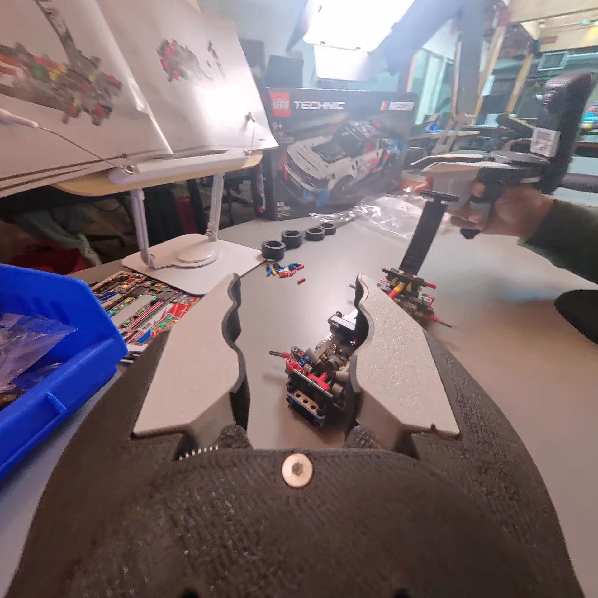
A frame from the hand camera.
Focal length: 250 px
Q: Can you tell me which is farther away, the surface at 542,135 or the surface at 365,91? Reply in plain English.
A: The farther one is the surface at 365,91.
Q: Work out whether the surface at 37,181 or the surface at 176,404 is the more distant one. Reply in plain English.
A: The surface at 37,181, I'd say.
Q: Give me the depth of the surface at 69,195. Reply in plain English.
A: About 1215 mm.
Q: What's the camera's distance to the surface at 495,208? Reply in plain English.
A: I'd say 355 mm.
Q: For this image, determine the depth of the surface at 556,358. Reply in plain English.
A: I'd say 271 mm.
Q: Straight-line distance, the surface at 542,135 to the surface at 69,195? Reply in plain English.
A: 1707 mm or so.
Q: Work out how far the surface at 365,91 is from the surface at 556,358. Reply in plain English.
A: Around 613 mm.
